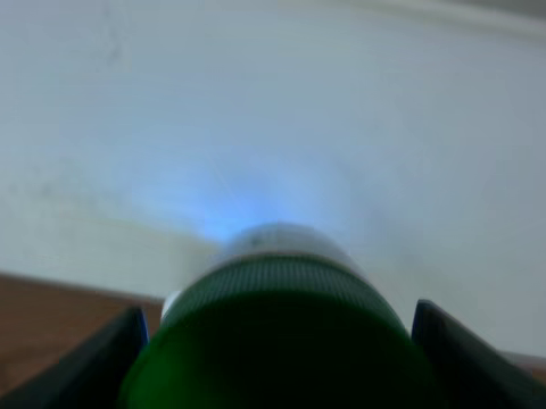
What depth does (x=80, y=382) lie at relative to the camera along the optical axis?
0.246 feet

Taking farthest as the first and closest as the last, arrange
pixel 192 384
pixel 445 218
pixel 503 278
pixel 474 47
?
pixel 503 278, pixel 445 218, pixel 474 47, pixel 192 384

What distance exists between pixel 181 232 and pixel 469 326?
1.147ft

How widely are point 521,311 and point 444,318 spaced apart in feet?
1.366

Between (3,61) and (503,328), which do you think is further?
(503,328)

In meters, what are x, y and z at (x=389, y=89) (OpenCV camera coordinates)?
(0.083, -0.083, 0.262)

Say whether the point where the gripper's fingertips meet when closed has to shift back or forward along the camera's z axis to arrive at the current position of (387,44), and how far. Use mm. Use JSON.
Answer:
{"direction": "forward", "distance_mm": 149}

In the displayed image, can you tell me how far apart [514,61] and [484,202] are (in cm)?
12.0

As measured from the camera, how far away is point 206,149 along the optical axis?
1.007 ft

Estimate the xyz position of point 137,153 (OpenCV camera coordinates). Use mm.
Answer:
(-116, -43, 316)

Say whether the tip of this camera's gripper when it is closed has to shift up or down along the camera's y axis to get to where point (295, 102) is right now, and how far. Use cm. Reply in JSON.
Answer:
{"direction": "up", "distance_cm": 11.0}

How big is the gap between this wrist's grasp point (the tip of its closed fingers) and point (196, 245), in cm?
29.7

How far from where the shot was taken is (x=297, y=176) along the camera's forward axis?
1.037ft

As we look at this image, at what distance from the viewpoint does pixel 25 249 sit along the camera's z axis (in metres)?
0.410

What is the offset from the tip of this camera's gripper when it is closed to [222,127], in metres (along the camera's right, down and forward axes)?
(-0.040, -0.095, 0.198)

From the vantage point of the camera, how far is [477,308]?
40.9 cm

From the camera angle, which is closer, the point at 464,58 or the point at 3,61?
the point at 464,58

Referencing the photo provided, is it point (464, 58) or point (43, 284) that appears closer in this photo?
point (464, 58)

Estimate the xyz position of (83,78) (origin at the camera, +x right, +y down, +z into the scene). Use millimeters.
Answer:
(-144, -95, 278)

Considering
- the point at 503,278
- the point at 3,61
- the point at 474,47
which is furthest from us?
the point at 503,278

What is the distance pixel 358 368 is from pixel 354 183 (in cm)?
25.6

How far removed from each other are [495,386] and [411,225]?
0.967ft

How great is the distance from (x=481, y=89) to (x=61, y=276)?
466 millimetres

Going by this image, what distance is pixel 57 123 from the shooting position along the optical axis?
305mm

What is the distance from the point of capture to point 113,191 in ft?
1.134

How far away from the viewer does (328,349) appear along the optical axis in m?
0.071

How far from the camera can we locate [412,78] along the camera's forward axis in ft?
0.841
